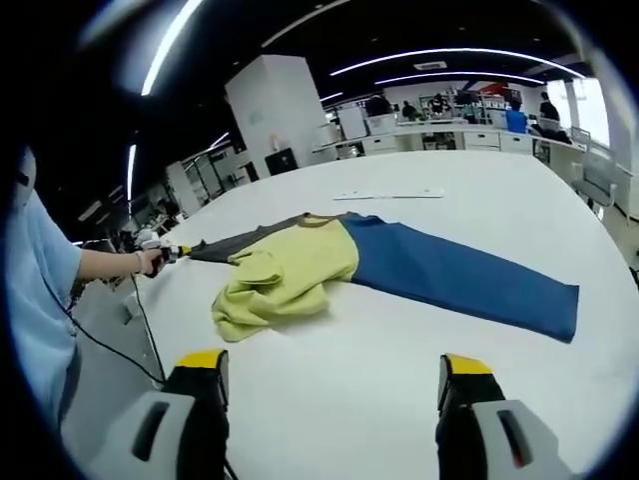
Work out how far the white bench at [419, 390] is from the camera's viewpoint.
1) 8 cm
2) 14 cm
3) 3 cm
4) 5 cm
Answer: 2
Camera distance of the desk at [449, 190]?
1) 39 cm
2) 75 cm
3) 141 cm
4) 21 cm
Answer: 1
the depth at the garment at [399, 265]?
1) 27 cm
2) 6 cm
3) 54 cm
4) 13 cm
Answer: 1
Check: the spot at pixel [241, 205] nearer than 39 cm to camera?
1) Yes
2) No
Answer: 2
Camera distance of the spot at pixel [435, 363]?
1) 15 cm
2) 45 cm
3) 26 cm
4) 78 cm
Answer: 1
